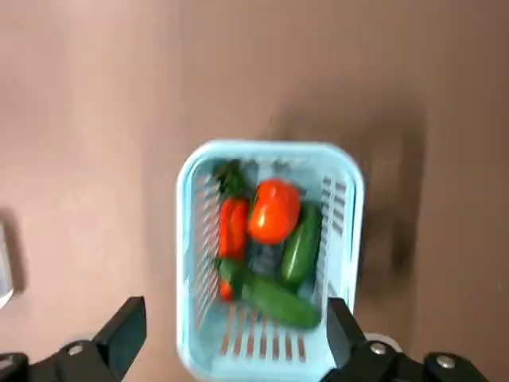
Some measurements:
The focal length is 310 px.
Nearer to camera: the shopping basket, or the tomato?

Checking the shopping basket against the tomato, the one with less depth is the shopping basket.

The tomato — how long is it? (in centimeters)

The estimate for the length of the tomato is 9.0 centimeters.

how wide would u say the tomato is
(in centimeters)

The true width of the tomato is 6.3 centimeters.

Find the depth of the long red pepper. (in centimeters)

The camera is separated from the long red pepper by 45.0 centimeters.

